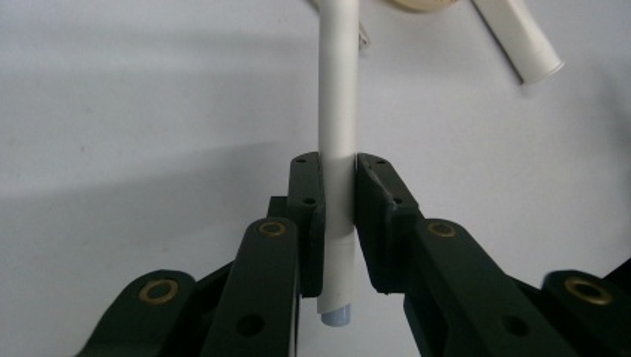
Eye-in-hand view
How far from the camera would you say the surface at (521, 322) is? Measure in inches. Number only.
1.9

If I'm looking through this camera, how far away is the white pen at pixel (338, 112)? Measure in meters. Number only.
0.088

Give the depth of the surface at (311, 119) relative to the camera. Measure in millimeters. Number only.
147

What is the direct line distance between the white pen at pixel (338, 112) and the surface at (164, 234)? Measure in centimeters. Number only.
7.3

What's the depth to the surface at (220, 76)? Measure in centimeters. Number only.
13.0

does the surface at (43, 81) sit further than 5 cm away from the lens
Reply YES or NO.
YES

